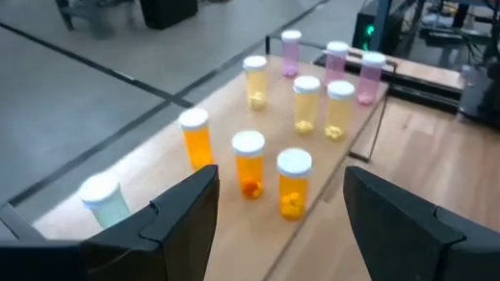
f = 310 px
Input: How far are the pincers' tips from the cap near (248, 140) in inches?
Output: 5.7 inches
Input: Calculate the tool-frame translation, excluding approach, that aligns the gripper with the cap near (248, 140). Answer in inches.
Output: left by 0.8 inches and down by 1.6 inches
